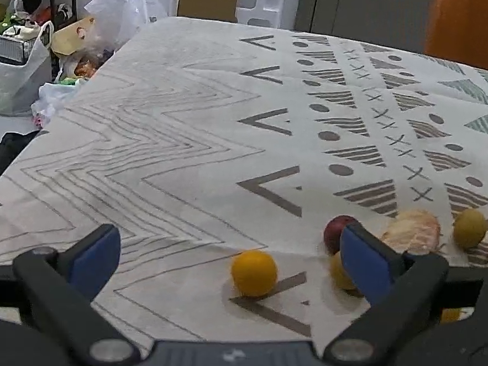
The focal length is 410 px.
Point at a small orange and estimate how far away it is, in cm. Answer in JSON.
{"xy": [255, 272], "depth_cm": 20.2}
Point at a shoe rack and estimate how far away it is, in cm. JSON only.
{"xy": [16, 7], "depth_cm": 156.3}
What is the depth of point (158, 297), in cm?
20.0
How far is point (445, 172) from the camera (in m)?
0.302
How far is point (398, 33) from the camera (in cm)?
167.1
